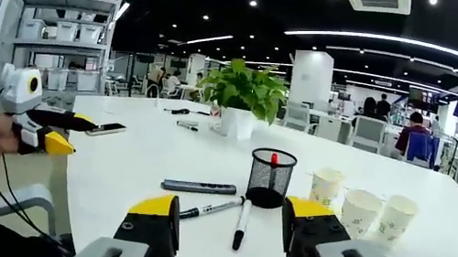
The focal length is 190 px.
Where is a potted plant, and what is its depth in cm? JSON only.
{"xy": [247, 93], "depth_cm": 73.0}
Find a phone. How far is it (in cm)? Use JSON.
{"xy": [109, 128], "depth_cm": 60.9}
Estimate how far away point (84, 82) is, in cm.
186.7
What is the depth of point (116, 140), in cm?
54.6
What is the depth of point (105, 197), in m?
0.27
